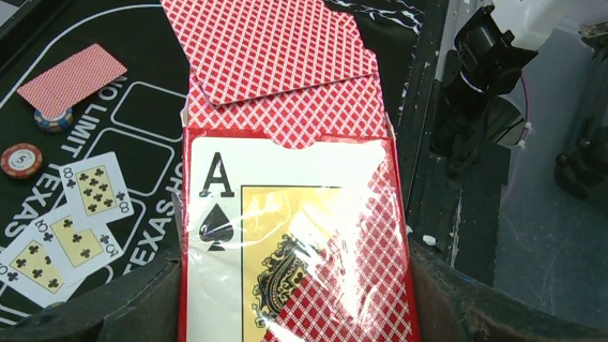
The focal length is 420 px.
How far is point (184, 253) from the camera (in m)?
0.109
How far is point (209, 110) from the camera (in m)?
0.128
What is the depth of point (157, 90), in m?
0.549
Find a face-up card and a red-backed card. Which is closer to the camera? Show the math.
Face-up card: pixel (95, 189), depth ~ 47.6 cm
Red-backed card: pixel (91, 69), depth ~ 52.7 cm
Comparison: 47.6 < 52.7
Closer to the camera: face-up card
